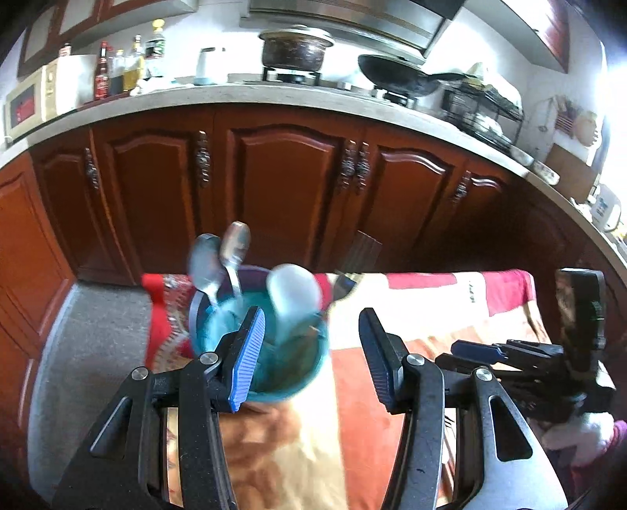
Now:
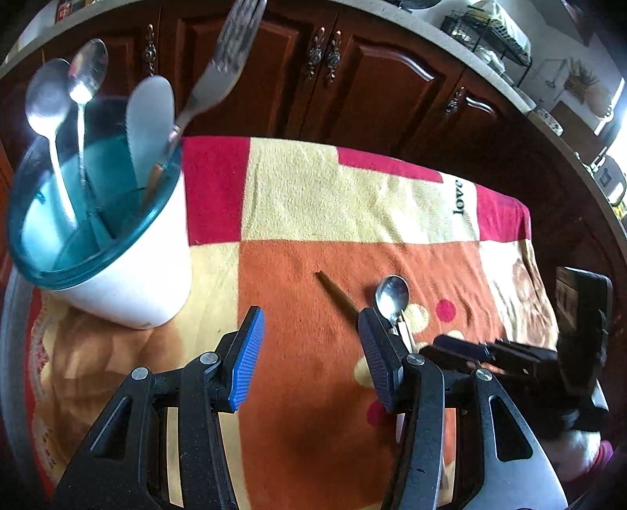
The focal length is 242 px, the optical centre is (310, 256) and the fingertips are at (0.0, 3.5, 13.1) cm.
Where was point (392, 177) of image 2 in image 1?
[422, 290]
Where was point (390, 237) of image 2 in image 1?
[423, 333]
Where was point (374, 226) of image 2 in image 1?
[412, 328]
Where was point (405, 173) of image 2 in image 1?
[431, 285]
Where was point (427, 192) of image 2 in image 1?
[446, 293]
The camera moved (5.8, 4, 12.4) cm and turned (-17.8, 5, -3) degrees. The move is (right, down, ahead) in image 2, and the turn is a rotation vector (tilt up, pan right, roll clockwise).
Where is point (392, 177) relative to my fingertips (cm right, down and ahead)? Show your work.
Match in image 1: (422, 290)
Lens distortion: too large to triangulate
Estimated depth ≈ 26.4 cm
Right of the camera ≈ 9.7 cm
Down from the camera ≈ -9.4 cm
Offset = (right, down, depth) − fingertips = (9.7, -9.4, 26.4) − (0.0, 3.5, 13.1) = (9.7, -12.9, 13.3) cm
Between the fingers? no
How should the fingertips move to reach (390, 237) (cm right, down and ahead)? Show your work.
Match in image 1: (423, 333)
Lens distortion: too large to triangulate
Estimated depth ≈ 26.3 cm
Right of the camera ≈ 9.1 cm
Down from the camera ≈ -2.2 cm
Offset = (right, down, depth) − fingertips = (9.1, -2.2, 26.3) − (0.0, 3.5, 13.1) = (9.1, -5.7, 13.2) cm
Between the fingers? no
